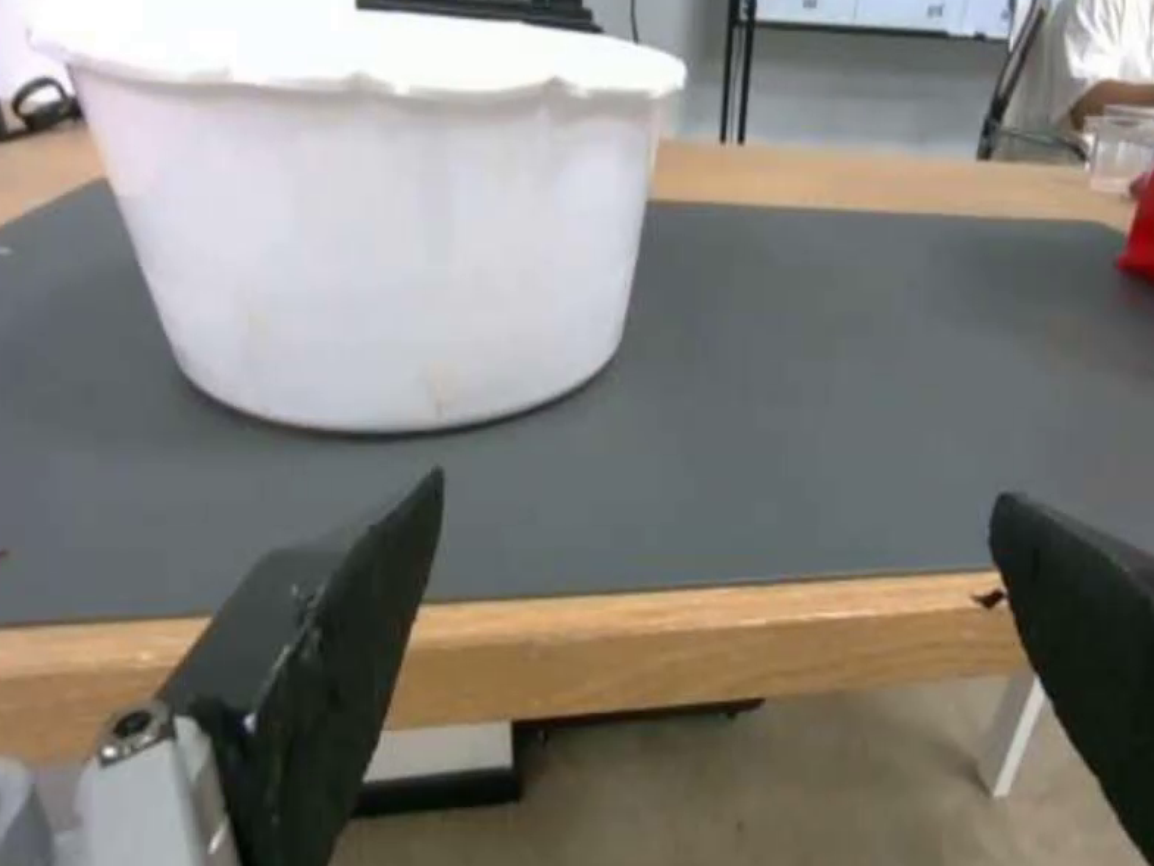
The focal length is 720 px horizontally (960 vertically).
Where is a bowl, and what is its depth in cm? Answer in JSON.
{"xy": [381, 234], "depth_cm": 23.3}
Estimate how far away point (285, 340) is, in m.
0.25
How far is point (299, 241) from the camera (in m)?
0.23
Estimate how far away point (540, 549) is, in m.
0.23
